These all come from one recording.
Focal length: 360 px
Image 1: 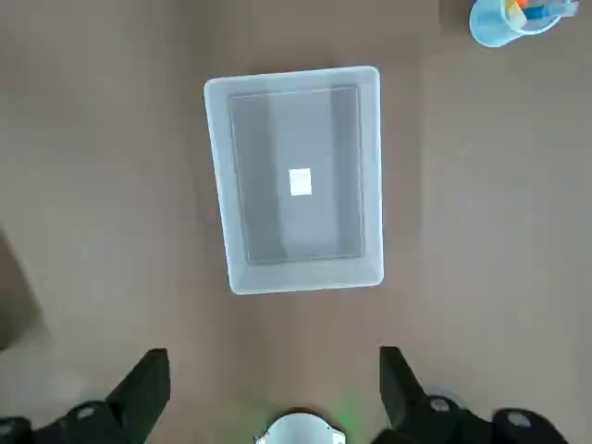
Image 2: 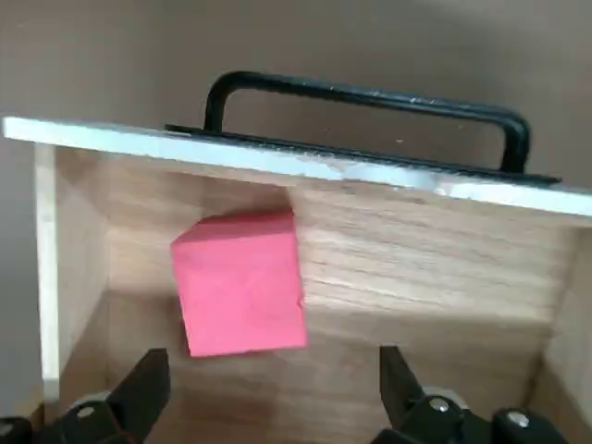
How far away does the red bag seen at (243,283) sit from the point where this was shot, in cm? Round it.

About 16 cm.

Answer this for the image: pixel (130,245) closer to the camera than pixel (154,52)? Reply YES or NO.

YES.

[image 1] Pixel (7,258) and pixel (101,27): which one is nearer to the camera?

Pixel (101,27).

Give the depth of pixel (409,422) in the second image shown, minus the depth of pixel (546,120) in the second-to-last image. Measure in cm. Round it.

-49 cm.

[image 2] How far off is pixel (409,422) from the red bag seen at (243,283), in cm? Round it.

About 9 cm.

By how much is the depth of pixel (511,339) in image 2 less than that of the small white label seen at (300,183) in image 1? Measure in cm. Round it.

37 cm.

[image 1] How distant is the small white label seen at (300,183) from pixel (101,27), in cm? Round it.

About 40 cm.

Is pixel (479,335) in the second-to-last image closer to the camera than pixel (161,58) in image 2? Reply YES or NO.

NO.

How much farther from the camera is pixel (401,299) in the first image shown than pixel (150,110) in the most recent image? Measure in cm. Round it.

35 cm.

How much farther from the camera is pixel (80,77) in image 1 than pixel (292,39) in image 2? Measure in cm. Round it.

28 cm.

